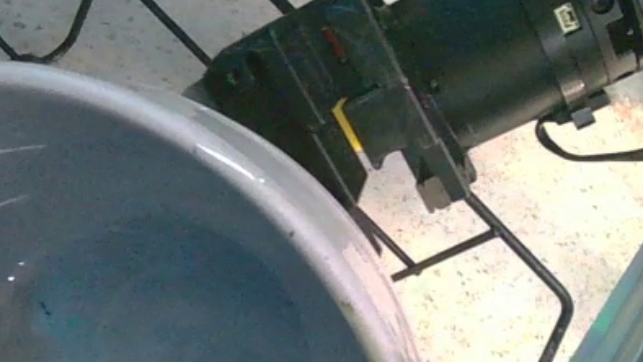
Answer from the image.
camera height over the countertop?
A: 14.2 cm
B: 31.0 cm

B

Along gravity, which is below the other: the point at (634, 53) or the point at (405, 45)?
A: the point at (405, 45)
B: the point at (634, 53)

A

